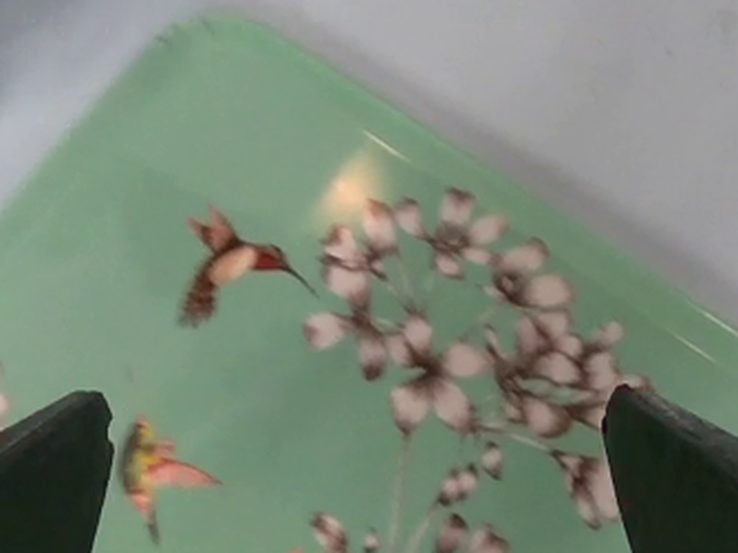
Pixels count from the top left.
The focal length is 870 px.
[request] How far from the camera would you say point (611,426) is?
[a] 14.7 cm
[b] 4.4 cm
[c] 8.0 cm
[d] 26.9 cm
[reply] a
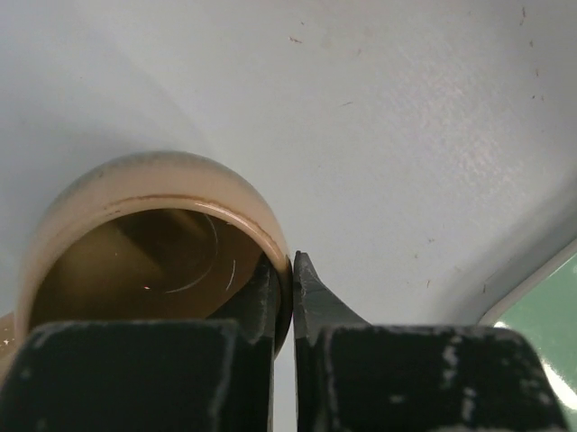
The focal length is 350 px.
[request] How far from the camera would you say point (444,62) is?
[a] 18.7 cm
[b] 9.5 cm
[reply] a
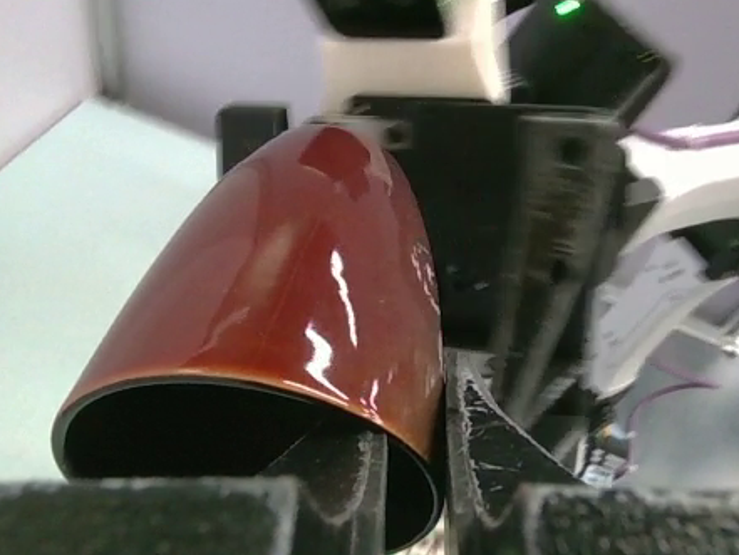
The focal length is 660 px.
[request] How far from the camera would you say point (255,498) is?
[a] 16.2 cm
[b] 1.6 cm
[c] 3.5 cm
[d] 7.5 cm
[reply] c
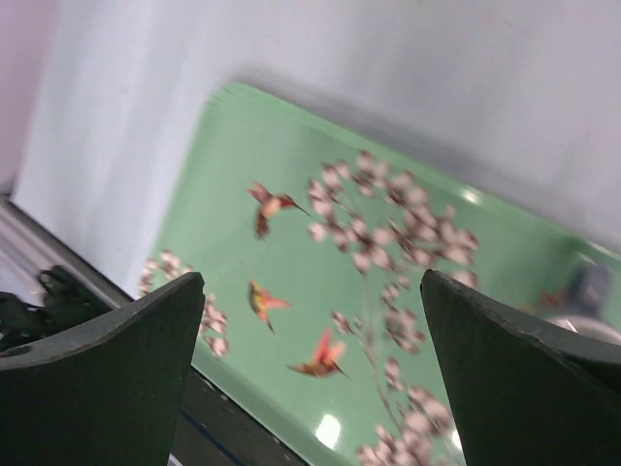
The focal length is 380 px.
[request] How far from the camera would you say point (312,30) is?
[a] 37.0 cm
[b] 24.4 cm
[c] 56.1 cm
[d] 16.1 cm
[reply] a
